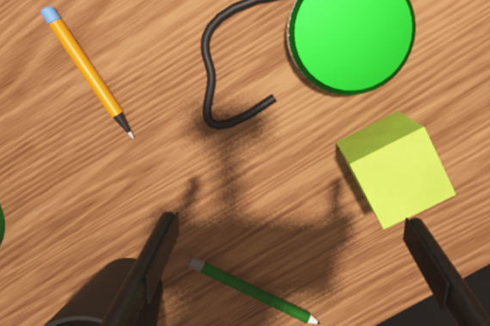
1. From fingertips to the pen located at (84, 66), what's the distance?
about 20.9 cm
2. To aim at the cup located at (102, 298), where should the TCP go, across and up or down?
left by 12.3 cm / down by 10.4 cm
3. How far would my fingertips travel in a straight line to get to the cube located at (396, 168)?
about 12.6 cm
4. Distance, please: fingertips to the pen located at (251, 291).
about 19.9 cm
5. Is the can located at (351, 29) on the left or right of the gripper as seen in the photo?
right
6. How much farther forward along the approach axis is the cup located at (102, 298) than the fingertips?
about 8.1 cm
